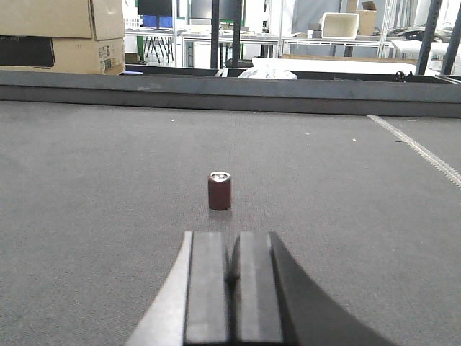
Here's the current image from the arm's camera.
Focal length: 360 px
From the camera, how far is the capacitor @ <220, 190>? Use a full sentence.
The image puts the capacitor @ <220, 190> at a depth of 446 mm.

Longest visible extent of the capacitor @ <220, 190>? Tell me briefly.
The maximum extent of the capacitor @ <220, 190> is roughly 50 mm.

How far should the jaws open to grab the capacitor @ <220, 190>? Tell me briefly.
The breadth of the capacitor @ <220, 190> is about 28 mm.

